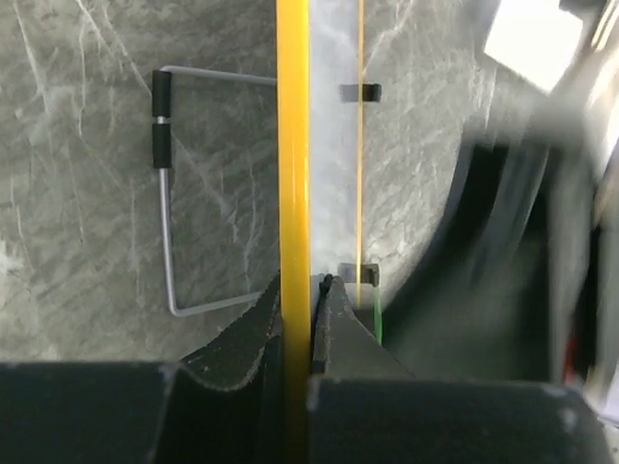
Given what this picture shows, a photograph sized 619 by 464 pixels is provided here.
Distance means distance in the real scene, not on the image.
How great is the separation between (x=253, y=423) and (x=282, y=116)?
0.059m

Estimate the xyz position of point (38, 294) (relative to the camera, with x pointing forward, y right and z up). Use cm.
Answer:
(25.1, -14.2, -3.3)

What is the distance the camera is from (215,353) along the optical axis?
0.085 meters

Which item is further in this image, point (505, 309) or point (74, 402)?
point (505, 309)

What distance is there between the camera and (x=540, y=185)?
5.74 inches

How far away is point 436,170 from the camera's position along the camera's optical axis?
1.549 feet

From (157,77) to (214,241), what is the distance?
107mm

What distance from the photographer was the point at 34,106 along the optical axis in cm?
24.0

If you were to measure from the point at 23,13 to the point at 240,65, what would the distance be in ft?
0.408

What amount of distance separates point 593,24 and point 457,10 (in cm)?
35.8

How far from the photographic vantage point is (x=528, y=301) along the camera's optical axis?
160 millimetres

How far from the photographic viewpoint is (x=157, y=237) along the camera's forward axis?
0.950 ft

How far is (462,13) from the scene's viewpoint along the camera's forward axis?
1.558ft

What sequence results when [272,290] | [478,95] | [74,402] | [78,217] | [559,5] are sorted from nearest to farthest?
[74,402] < [272,290] < [559,5] < [78,217] < [478,95]

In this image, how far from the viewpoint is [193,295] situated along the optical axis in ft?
1.017

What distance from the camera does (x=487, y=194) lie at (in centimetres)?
16.4

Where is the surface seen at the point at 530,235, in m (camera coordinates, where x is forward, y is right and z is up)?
(0.153, 0.074, -0.001)

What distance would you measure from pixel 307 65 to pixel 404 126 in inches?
14.01

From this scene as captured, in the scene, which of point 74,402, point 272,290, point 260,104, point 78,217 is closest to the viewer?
point 74,402

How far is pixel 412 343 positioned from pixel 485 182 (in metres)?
0.065

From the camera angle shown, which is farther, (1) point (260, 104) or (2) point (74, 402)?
(1) point (260, 104)

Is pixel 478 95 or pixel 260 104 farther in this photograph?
pixel 478 95

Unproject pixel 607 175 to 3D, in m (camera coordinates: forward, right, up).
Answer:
(0.144, 0.094, 0.018)
